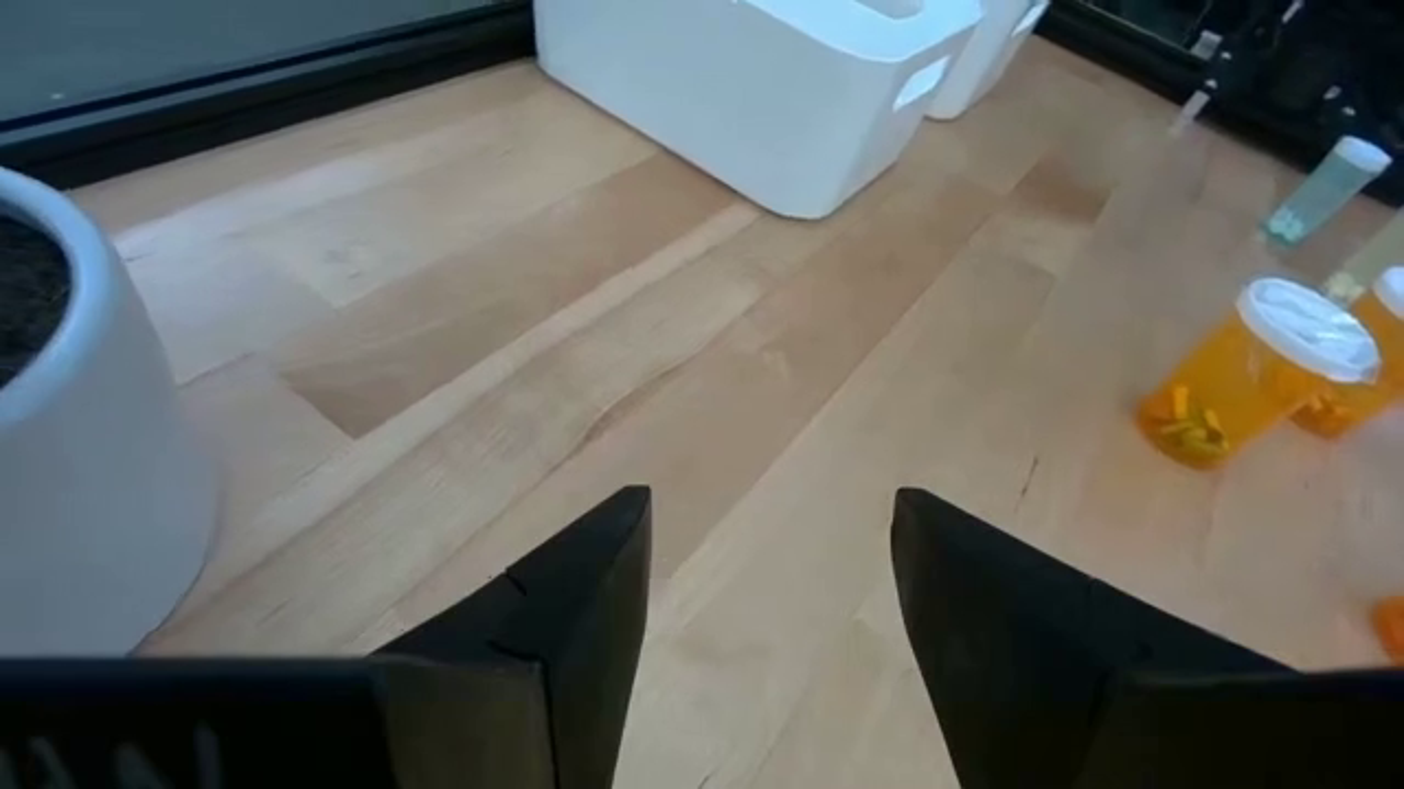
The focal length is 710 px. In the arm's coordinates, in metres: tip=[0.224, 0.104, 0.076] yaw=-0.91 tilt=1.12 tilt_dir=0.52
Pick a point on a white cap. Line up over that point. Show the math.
White cap: pixel (1299, 321)
Where the gripper would land: (658, 718)
Offset right in the image: about 0.204 m
Offset up in the image: about 0.124 m
Image right, in the arm's axes = (cos(yaw), sin(yaw)) = (cos(-0.91), sin(-0.91)) = (0.614, -0.790)
Image up, in the arm's axes = (-sin(yaw), cos(yaw)) = (0.790, 0.614)
Move = offset right * image right + offset up * image up = 0.204 * (0.614, -0.790) + 0.124 * (0.790, 0.614) = (0.223, -0.085) m
Target = tip + move = (0.224, 0.104) + (0.223, -0.085) = (0.447, 0.019) m
Distance to move = sqrt(0.223^2 + (-0.085)^2) = 0.239 m
Already lined up (within 0.02 m)? 0.239 >= 0.02, so no
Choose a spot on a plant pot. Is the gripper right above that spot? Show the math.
Plant pot: pixel (110, 500)
Where the gripper would land: (658, 718)
Offset right in the image: about -0.113 m
Offset up in the image: about 0.014 m
Image right, in the arm's axes = (cos(yaw), sin(yaw)) = (cos(-0.91), sin(-0.91)) = (0.614, -0.790)
Image up, in the arm's axes = (-sin(yaw), cos(yaw)) = (0.790, 0.614)
Move = offset right * image right + offset up * image up = -0.113 * (0.614, -0.790) + 0.014 * (0.790, 0.614) = (-0.058, 0.098) m
Target = tip + move = (0.224, 0.104) + (-0.058, 0.098) = (0.166, 0.202) m
Distance to move = sqrt((-0.058)^2 + 0.098^2) = 0.114 m
Lined up (within 0.02 m)? 0.114 >= 0.02, so no
